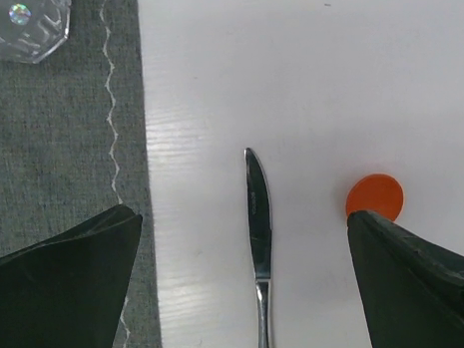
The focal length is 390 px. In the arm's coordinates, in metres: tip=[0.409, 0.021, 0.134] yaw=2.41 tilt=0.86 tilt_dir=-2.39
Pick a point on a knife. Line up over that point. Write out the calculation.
Knife: pixel (258, 210)
Where the gripper would land: (228, 192)
Offset right in the image ~ 0.021 m
Offset up in the image ~ -0.013 m
Image right, in the arm's axes = (cos(yaw), sin(yaw)) = (cos(2.41), sin(2.41)) = (-0.744, 0.668)
Image up, in the arm's axes = (-sin(yaw), cos(yaw)) = (-0.668, -0.744)
Move = offset right * image right + offset up * image up = 0.021 * (-0.744, 0.668) + (-0.013) * (-0.668, -0.744) = (-0.007, 0.024) m
New position = tip + move = (0.409, 0.021) + (-0.007, 0.024) = (0.402, 0.045) m
Length of the move = sqrt((-0.007)**2 + 0.024**2) = 0.025 m
Lined up before the move (within 0.02 m)? 0.025 >= 0.02, so no
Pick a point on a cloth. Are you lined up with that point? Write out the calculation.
Cloth: pixel (44, 150)
Where the gripper would land: (228, 192)
Offset right in the image ~ -0.121 m
Offset up in the image ~ 0.028 m
Image right, in the arm's axes = (cos(yaw), sin(yaw)) = (cos(2.41), sin(2.41)) = (-0.744, 0.668)
Image up, in the arm's axes = (-sin(yaw), cos(yaw)) = (-0.668, -0.744)
Move = offset right * image right + offset up * image up = -0.121 * (-0.744, 0.668) + 0.028 * (-0.668, -0.744) = (0.071, -0.102) m
New position = tip + move = (0.409, 0.021) + (0.071, -0.102) = (0.480, -0.081) m
Length of the move = sqrt(0.071**2 + (-0.102)**2) = 0.124 m
Lined up (within 0.02 m)? 0.124 >= 0.02, so no
